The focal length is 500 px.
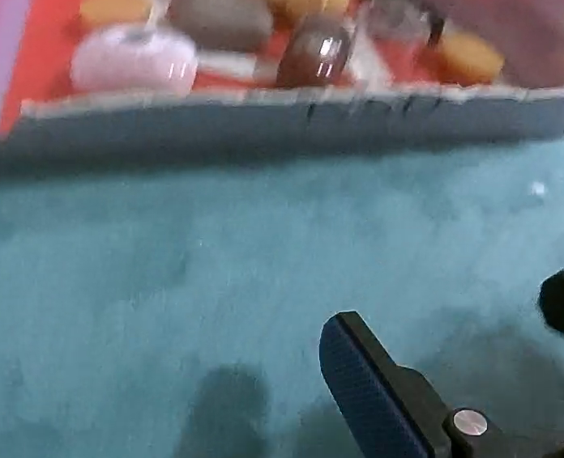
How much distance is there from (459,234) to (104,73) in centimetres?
15.3

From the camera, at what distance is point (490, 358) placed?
16.0 centimetres

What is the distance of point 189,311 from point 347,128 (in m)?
0.090

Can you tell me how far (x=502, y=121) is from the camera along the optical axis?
21.6 cm

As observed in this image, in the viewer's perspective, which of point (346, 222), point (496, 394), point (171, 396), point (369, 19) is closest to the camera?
point (171, 396)

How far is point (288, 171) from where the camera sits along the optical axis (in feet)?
0.640

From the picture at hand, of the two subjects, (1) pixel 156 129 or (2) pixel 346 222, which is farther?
(2) pixel 346 222

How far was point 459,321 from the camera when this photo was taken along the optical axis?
0.549 feet

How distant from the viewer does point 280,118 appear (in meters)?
0.169

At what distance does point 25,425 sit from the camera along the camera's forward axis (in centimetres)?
11.6

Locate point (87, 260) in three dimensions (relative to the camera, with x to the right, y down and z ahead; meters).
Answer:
(-0.062, 0.011, 0.153)

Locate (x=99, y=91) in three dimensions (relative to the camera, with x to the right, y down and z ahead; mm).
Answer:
(-69, -53, 178)

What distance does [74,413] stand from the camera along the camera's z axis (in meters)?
0.121

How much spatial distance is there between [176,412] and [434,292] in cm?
9.7

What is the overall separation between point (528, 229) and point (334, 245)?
0.316 ft

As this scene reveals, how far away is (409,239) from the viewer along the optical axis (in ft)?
0.610

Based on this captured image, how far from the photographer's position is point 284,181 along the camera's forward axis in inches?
7.54

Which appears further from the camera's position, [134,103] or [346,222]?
[346,222]

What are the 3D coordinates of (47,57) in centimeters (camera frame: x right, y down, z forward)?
(-11.1, -8.3, 21.2)

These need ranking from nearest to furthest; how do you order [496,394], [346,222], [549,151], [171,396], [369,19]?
[171,396], [496,394], [346,222], [369,19], [549,151]

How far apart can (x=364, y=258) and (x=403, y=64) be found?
138 mm

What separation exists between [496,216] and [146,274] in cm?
14.7

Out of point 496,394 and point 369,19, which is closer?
point 496,394
